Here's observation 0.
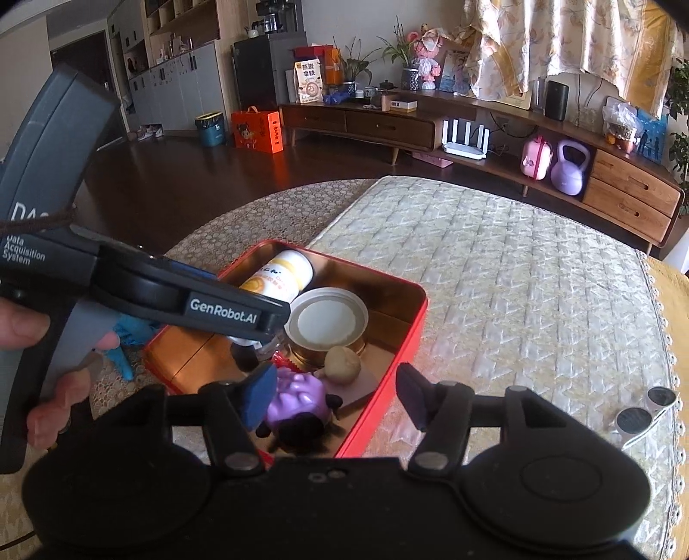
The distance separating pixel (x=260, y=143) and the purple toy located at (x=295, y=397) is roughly 2.29 metres.
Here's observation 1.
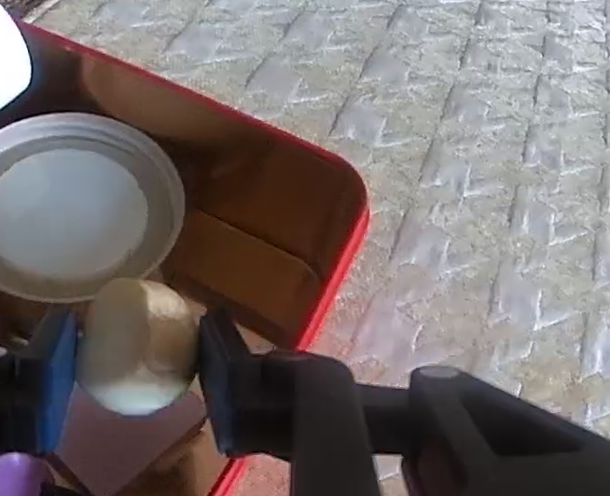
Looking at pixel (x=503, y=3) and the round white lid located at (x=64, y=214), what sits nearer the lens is the round white lid located at (x=64, y=214).
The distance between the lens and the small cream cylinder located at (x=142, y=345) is 0.13 metres.
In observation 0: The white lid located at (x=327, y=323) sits 0.29 metres from the camera.
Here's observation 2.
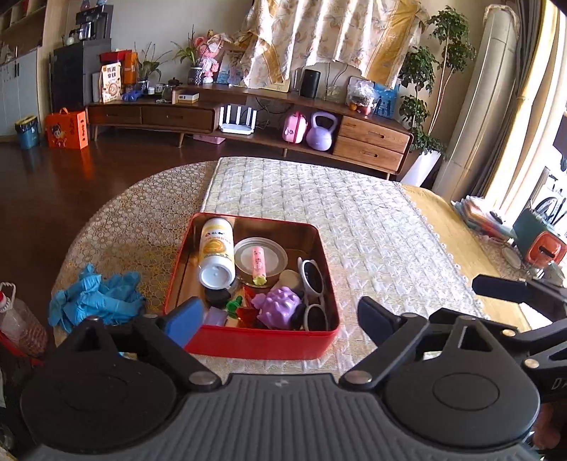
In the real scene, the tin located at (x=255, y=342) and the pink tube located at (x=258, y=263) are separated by 0.11 metres, point to point.
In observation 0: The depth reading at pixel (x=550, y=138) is 1.19 metres.
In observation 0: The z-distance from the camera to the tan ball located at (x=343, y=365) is 0.24 metres.
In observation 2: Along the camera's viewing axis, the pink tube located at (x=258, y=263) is 0.33 metres out.
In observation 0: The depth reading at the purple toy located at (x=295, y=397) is 0.21 metres.
